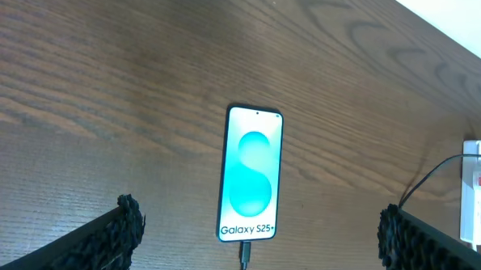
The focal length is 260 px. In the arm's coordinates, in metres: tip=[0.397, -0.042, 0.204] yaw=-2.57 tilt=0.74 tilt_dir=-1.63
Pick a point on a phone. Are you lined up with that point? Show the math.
Phone: pixel (252, 151)
Going straight down, the gripper lands at: (166, 180)
Offset right in the picture ~ 0.096 m
Offset up in the picture ~ 0.032 m
Picture right, in the arm's axes = (cos(yaw), sin(yaw)) = (cos(-2.57), sin(-2.57)) = (-0.841, -0.541)
Picture up, in the arm's axes = (-sin(yaw), cos(yaw)) = (0.541, -0.841)
Move = offset right * picture right + offset up * picture up = 0.096 * (-0.841, -0.541) + 0.032 * (0.541, -0.841) = (-0.063, -0.079) m
Goal = tip + move = (0.397, -0.042) + (-0.063, -0.079) = (0.334, -0.121) m
Distance to move = sqrt((-0.063)**2 + (-0.079)**2) = 0.101 m
Lined up (within 0.02 m)? 0.101 >= 0.02, so no
